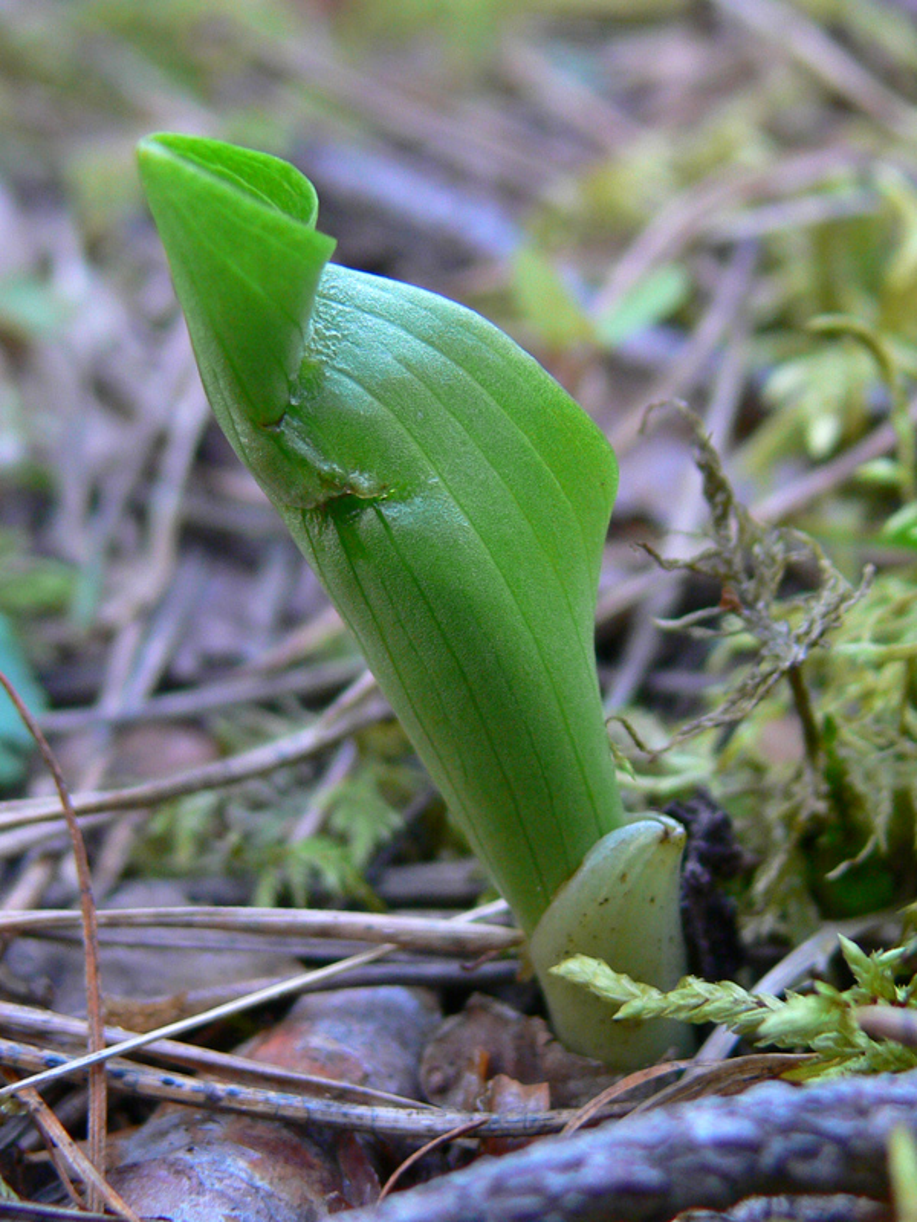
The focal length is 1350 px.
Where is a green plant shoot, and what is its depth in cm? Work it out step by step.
Pixel: (437, 547)
Opposite edges: (216, 142), (674, 1028)
Size in the image = sqrt((674 - 216)^2 + (1028 - 142)^2) = 997 px
Real size ≈ 4.8 cm
Distance from the camera = focal length * real size / size in the image = 1350 * 4.8 / 997 = 6.5 cm
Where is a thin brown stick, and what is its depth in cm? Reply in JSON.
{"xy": [428, 1150], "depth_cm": 7.2}
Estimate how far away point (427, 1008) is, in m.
0.085
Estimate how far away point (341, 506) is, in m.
0.064
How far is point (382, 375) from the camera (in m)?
0.063
